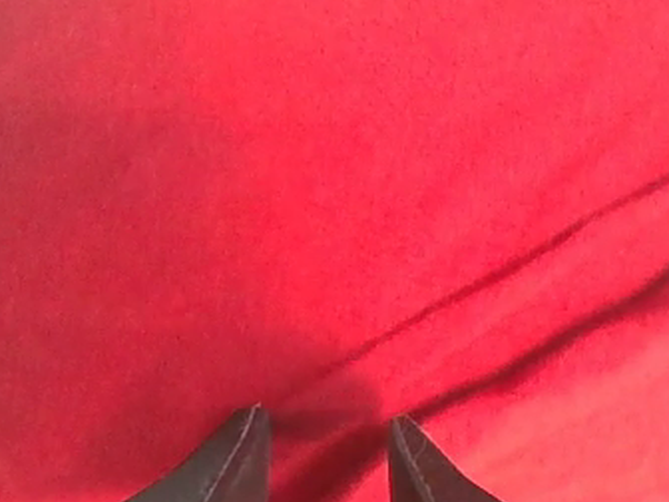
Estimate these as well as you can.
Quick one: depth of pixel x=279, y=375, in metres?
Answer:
About 0.150 metres
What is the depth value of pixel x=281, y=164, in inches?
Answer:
About 5.2 inches
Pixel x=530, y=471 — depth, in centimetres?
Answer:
About 17.5 centimetres
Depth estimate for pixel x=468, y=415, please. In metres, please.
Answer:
About 0.163 metres
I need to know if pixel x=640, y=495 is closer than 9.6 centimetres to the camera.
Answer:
No
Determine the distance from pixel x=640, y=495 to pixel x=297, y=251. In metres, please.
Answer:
About 0.110 metres
